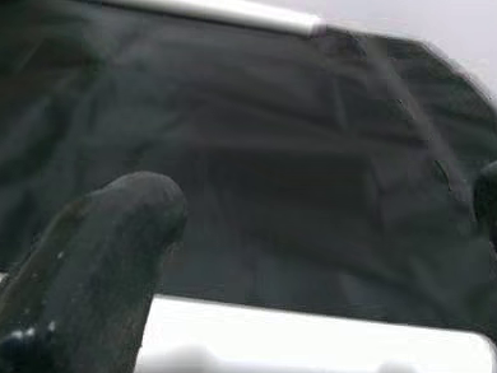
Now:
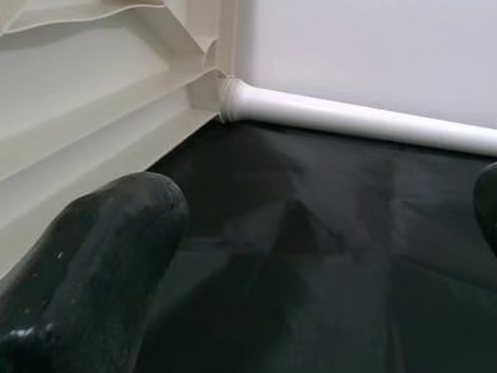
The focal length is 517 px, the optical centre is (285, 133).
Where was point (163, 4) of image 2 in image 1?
out of view
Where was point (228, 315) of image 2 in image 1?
out of view
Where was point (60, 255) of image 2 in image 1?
on the gripper
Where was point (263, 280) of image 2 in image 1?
[26, 113]
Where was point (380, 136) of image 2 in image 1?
[155, 9]
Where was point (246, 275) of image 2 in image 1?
[10, 109]
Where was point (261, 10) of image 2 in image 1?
out of view
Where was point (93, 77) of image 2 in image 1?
out of view
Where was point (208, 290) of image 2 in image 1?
out of view
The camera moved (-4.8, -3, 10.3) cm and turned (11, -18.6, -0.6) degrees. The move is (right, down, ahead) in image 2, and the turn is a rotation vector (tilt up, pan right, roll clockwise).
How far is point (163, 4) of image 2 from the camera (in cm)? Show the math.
In image 1: out of view, so can't triangulate
Depth ≈ 33.6 cm
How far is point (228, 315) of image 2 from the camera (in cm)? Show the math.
In image 1: out of view, so can't triangulate
Depth ≈ 29.0 cm
